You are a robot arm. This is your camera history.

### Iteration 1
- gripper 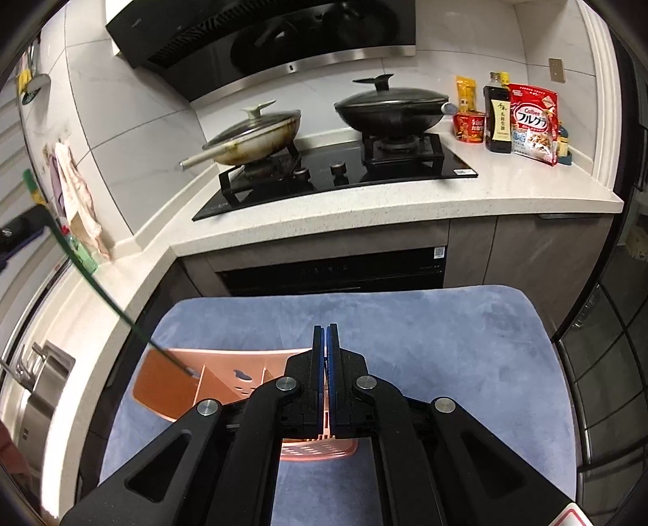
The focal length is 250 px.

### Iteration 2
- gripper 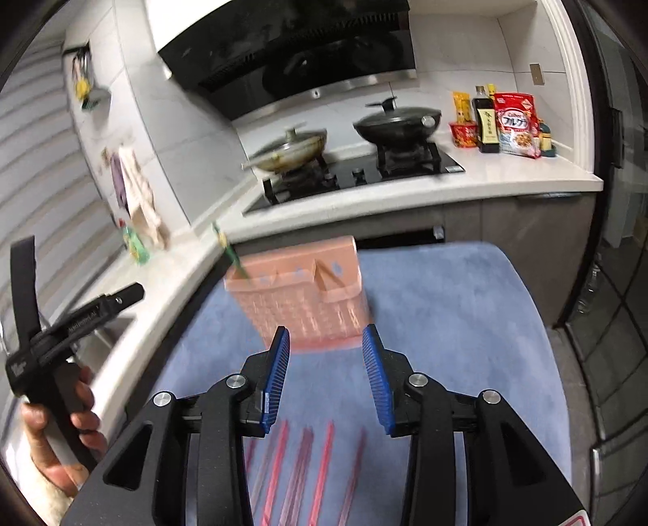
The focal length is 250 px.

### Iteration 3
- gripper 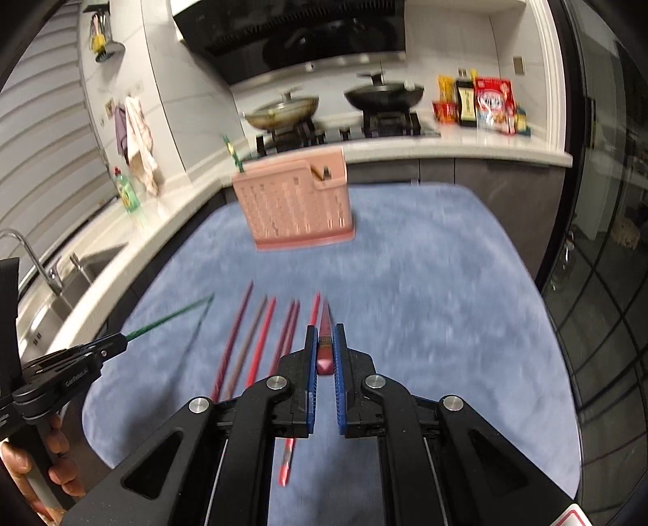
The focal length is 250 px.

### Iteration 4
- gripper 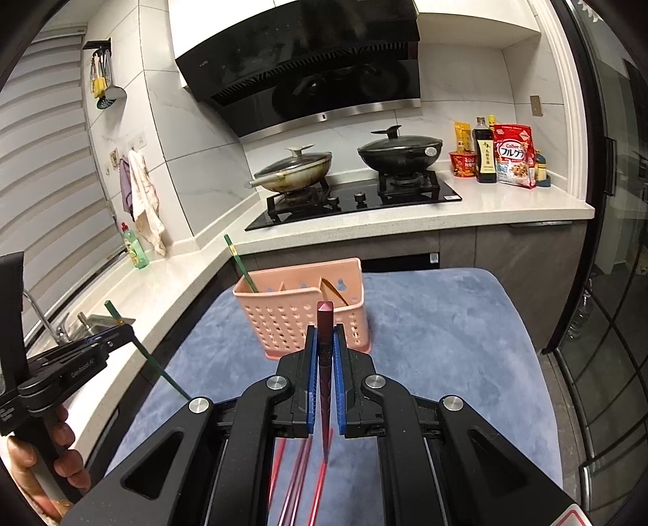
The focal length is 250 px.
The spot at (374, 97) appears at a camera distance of 87.4 cm.
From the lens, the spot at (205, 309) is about 67.1 cm away.
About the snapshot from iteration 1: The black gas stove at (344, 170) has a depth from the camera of 56.5 cm.
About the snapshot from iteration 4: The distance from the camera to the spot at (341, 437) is 27.4 cm.
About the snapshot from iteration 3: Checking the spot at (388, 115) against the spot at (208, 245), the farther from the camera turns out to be the spot at (388, 115).
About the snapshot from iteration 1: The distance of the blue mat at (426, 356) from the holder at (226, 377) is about 23.3 cm.
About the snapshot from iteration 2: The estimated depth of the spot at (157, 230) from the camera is 77.3 cm.
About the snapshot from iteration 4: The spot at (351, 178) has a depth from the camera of 115.7 cm.
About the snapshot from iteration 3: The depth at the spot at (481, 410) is 17.9 cm.
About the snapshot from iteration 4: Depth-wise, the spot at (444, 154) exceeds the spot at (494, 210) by 43.6 cm.
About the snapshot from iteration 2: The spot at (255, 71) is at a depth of 75.6 cm.
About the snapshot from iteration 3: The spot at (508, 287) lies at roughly 27.7 cm from the camera.
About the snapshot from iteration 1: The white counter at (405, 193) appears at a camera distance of 47.5 cm.
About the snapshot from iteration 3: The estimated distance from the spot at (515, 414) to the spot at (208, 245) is 60.2 cm.
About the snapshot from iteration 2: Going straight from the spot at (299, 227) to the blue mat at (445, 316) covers 50.1 cm.
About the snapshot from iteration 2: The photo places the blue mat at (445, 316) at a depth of 35.8 cm.
